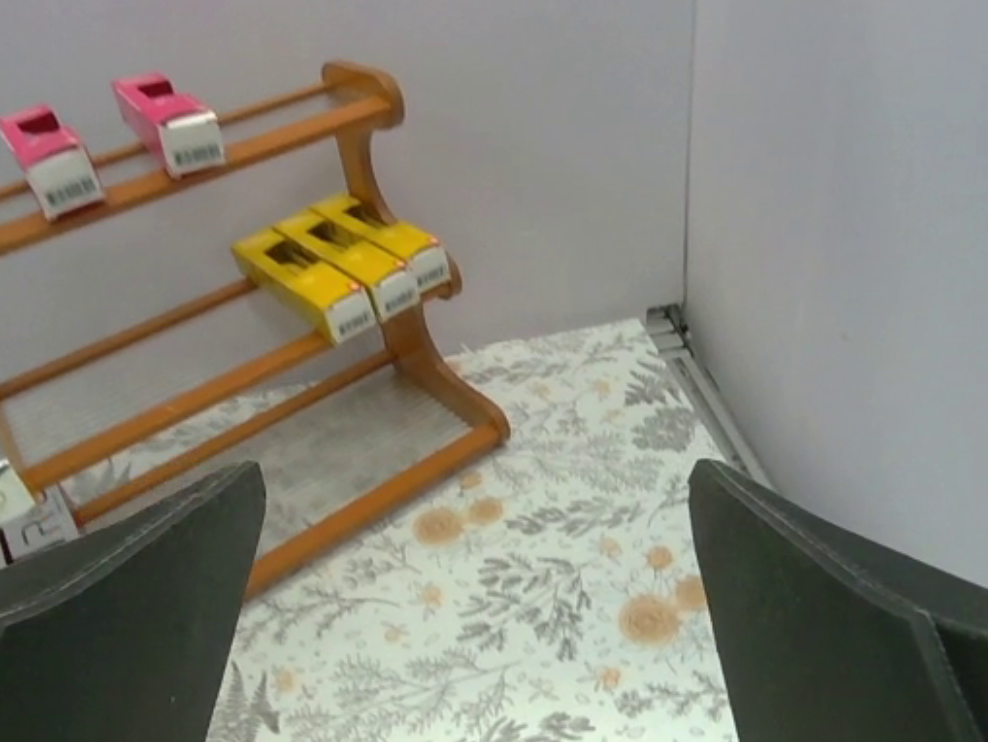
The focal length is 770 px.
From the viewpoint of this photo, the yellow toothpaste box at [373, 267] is 22 in away.
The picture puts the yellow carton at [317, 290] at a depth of 22 in.
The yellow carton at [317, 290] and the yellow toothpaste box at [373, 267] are 2 in apart.
